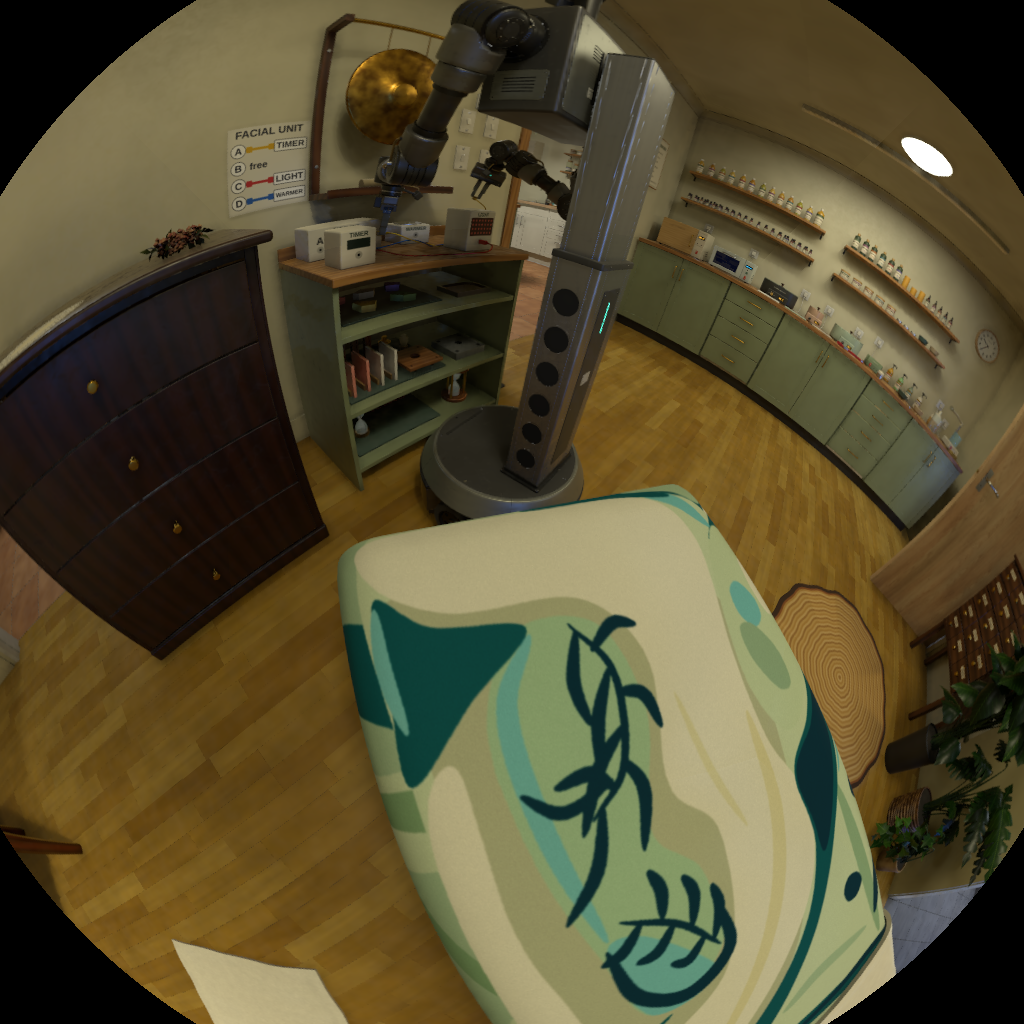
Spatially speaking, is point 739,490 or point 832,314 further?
point 832,314

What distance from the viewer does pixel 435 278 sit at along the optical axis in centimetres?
127.3

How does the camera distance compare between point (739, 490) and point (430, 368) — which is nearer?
point (430, 368)

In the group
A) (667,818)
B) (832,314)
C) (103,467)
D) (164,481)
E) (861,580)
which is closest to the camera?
(667,818)

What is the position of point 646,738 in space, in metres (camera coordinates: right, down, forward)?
(0.155, 0.261, 0.342)

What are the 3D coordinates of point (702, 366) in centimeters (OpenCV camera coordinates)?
(169.1, -129.1, 273.6)

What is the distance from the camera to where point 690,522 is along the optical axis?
0.575 m

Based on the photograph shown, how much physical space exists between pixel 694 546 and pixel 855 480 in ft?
10.386

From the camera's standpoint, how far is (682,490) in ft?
2.087

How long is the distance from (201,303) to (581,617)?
824 mm

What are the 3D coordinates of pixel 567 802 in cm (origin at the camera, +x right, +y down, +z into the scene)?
(5.7, 30.1, 28.8)

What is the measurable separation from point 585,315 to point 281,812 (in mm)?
1390

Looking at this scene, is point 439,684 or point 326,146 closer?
point 439,684

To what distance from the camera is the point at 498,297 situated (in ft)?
3.882

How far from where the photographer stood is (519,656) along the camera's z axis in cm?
39.1

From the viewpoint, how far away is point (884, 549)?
1694 mm

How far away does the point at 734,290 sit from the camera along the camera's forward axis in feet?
6.930

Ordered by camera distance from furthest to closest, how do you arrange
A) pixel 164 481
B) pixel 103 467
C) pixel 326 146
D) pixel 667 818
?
pixel 326 146, pixel 164 481, pixel 103 467, pixel 667 818

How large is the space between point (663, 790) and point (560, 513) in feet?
1.341

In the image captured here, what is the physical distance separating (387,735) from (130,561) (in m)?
0.804

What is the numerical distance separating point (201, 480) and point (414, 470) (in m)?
0.838

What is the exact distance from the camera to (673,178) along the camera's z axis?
80.34 inches

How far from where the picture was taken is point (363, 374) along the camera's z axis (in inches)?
41.70
